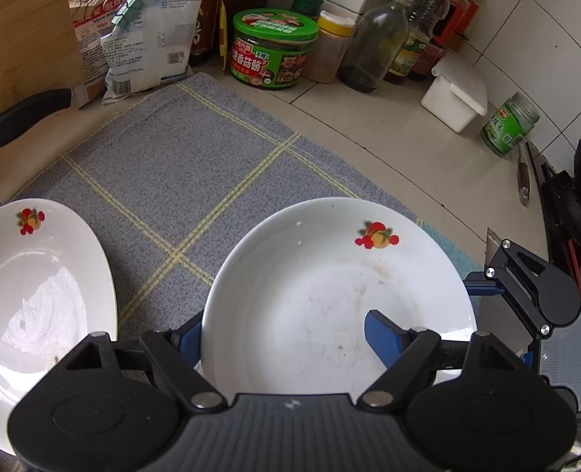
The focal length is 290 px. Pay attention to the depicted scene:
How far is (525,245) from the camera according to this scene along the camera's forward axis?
1.085 feet

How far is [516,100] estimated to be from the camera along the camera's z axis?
0.353 m

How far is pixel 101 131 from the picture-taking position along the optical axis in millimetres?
228

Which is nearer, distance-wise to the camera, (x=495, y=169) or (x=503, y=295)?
(x=503, y=295)

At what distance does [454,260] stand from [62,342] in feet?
1.132

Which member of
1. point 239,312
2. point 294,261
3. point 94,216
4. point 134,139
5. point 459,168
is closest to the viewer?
point 239,312

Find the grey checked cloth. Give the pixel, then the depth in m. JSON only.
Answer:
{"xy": [178, 170], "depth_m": 0.230}

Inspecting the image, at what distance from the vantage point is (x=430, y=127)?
38.7 cm

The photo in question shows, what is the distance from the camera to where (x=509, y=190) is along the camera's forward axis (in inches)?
15.23

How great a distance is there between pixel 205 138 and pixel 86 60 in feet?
0.551

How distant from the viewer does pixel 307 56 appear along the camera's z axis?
324mm

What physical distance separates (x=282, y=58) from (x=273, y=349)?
0.948ft

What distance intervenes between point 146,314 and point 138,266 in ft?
0.116

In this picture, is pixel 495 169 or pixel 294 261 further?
pixel 495 169

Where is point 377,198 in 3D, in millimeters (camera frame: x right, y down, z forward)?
(83, -37, 270)

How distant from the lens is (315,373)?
0.474ft

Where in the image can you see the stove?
(577, 216)

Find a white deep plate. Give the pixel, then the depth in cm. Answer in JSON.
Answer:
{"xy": [315, 295], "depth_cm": 16.3}

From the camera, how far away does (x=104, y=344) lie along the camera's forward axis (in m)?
0.079

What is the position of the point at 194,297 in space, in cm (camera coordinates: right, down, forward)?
(-6.4, 4.1, 18.6)
